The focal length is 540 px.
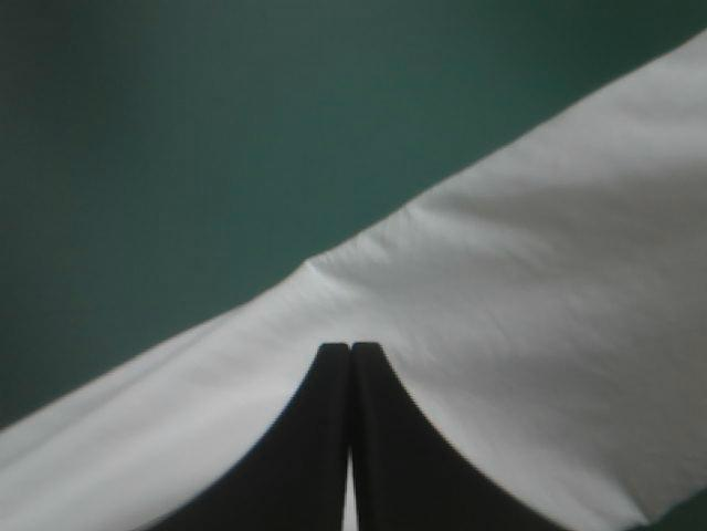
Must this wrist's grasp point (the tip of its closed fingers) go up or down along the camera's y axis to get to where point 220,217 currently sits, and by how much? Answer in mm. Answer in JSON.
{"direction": "up", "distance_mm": 41}

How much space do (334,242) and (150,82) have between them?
4.75 inches

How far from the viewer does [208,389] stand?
8.77 inches

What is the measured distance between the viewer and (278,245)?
263mm

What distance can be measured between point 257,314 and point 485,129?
18.0 centimetres

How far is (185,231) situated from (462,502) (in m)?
0.211

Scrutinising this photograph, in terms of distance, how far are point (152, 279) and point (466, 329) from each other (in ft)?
0.486

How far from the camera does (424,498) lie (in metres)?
0.064

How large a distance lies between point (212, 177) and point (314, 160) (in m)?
0.053

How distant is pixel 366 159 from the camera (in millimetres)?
296

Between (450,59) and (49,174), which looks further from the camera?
(450,59)

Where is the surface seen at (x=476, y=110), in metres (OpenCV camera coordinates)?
(0.077, -0.078, 0.333)

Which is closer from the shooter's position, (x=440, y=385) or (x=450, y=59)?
(x=440, y=385)

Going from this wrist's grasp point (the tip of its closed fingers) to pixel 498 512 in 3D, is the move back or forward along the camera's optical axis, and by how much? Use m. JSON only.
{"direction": "back", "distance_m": 0.059}

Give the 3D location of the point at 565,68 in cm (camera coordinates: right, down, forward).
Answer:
(13.9, -10.9, 35.4)

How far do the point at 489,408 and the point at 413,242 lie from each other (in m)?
0.087

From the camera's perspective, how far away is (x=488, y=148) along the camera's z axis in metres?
0.323

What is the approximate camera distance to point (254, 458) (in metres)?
0.075

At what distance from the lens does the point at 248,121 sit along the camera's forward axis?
0.926 feet

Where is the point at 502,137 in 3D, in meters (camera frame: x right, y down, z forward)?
(0.092, -0.060, 0.329)

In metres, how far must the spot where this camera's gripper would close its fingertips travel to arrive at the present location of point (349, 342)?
0.130

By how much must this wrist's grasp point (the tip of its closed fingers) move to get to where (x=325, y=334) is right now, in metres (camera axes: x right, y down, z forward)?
(-0.012, 0.012, 0.127)

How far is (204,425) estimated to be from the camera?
0.218 metres

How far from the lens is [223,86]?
285mm

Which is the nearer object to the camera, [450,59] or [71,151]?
[71,151]
